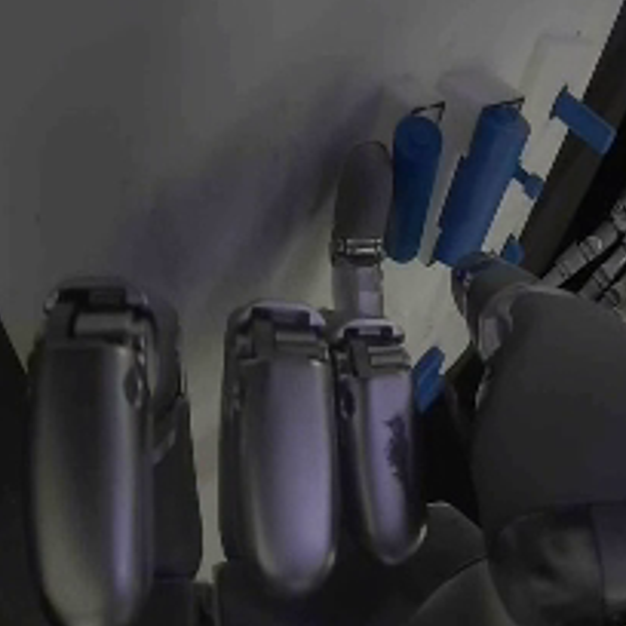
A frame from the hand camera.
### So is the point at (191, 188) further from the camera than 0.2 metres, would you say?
Nope.

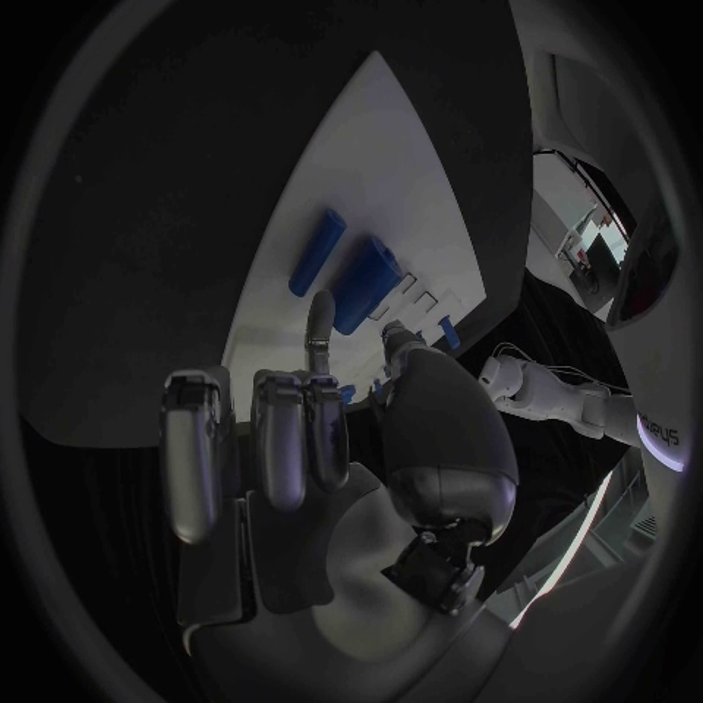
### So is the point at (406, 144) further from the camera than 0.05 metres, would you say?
Yep.

